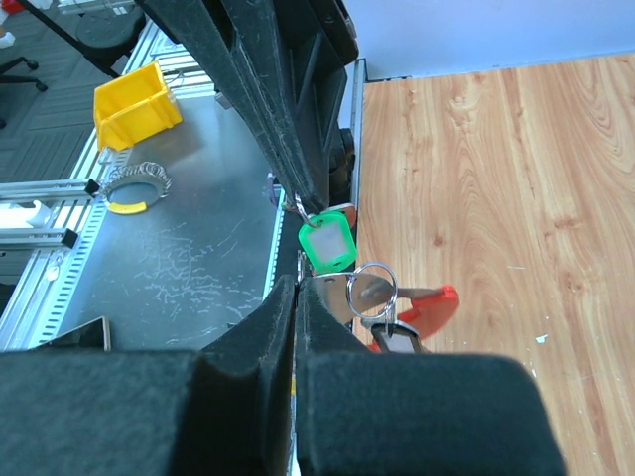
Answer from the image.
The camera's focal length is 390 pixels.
Q1. Give me the range from the camera to pixel (71, 311). No need to be exact.
A1. 0.62 m

Q2. What is the distance between the camera and pixel (582, 299)? No need to be exact.
A2. 0.46 m

Q3. What depth does the camera see pixel (165, 109) at? No need to be exact.
A3. 0.75 m

Q4. Relative to the camera, is pixel (344, 31) nearer than pixel (105, 91)?
A4. Yes

Q5. Taking depth into account, what's the distance between pixel (165, 109) and pixel (71, 311)? No need to be exact.
A5. 0.40 m

Q6. Compare the depth of pixel (130, 343) and pixel (299, 161); which is closer to the camera?
A6. Pixel (299, 161)

